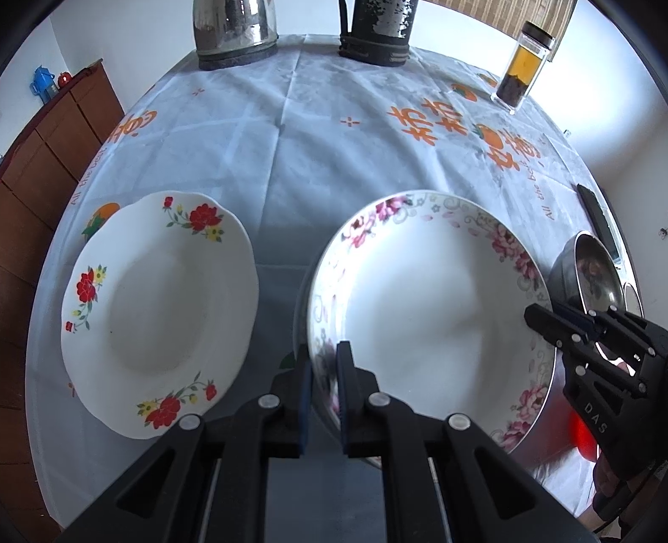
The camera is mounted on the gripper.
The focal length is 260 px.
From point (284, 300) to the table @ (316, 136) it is 18 cm.
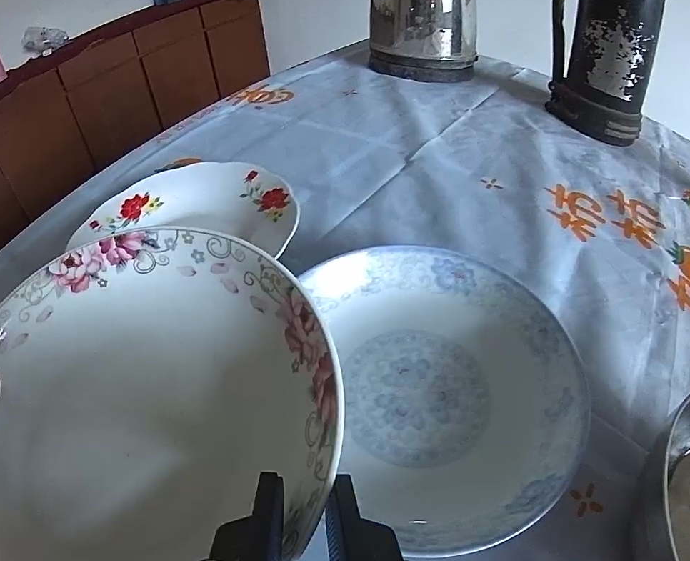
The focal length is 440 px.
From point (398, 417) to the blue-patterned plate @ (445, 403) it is 3 cm.
